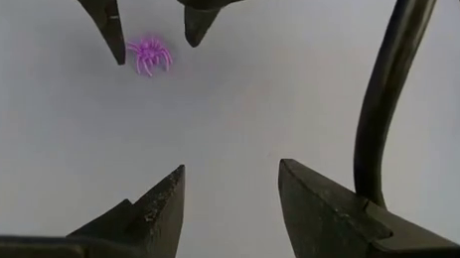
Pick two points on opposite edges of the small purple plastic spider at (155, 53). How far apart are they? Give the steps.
Physical span ≈ 2.1 cm
Opposite edges: (136, 60), (166, 50)
Span in the image = √((166 − 136)² + (60 − 50)²) = 32 px
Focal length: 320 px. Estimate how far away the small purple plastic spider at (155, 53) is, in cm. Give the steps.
Distance from the camera = focal length × physical span ÷ span in the image = 320 × 2.1 ÷ 32 = 21.0 cm
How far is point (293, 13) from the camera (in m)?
0.25
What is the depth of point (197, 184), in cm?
18.3
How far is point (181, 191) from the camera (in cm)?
9.2
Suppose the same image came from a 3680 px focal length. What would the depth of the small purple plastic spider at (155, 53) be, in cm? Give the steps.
Distance from the camera = focal length × physical span ÷ span in the image = 3680 × 2.1 ÷ 32 = 241.5 cm
